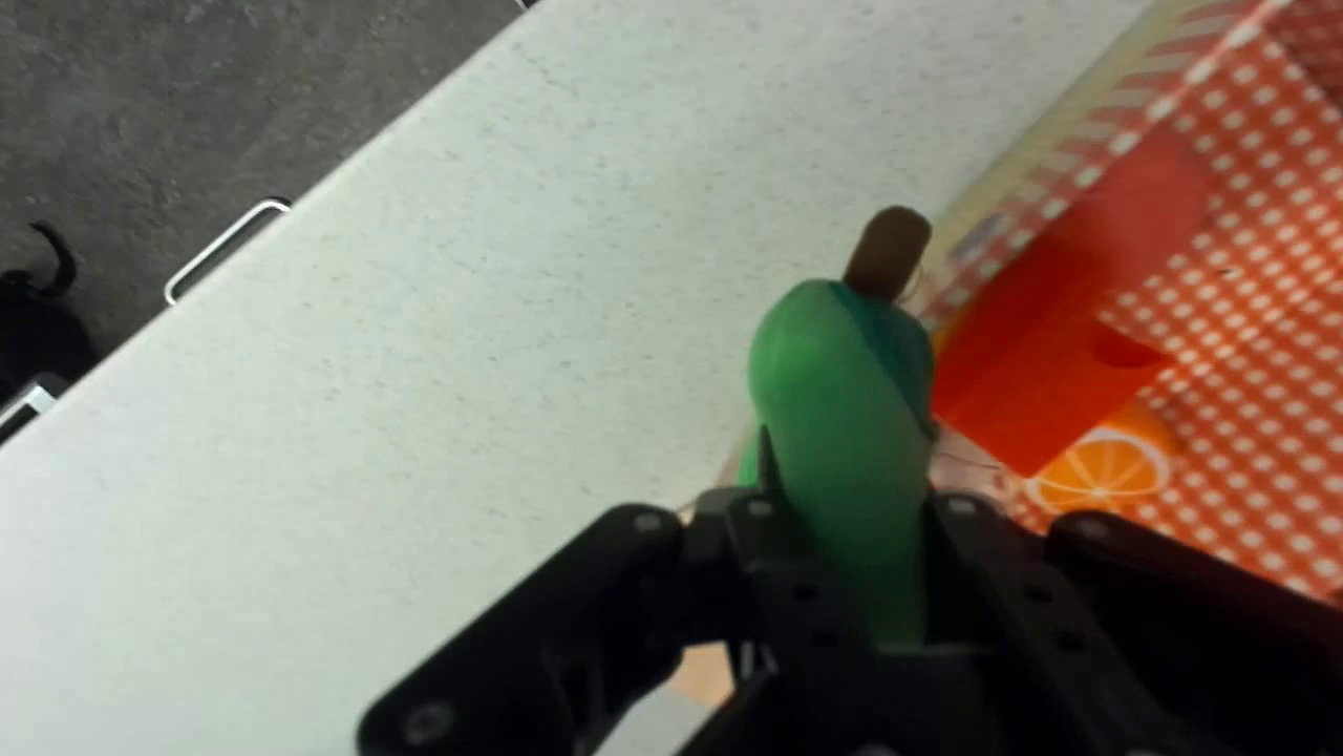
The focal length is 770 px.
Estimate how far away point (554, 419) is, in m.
0.358
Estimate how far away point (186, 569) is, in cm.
41.1
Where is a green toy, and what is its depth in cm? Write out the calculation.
Location: (841, 350)
Opposite edges: (768, 430), (934, 424)
Size in the image = √((934 - 768)² + (430 - 424)²) = 166 px
True size ≈ 3.0 cm
Depth = focal length · true size / size in the image = 770 · 3.0 / 166 = 13.9 cm
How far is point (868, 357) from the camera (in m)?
0.142
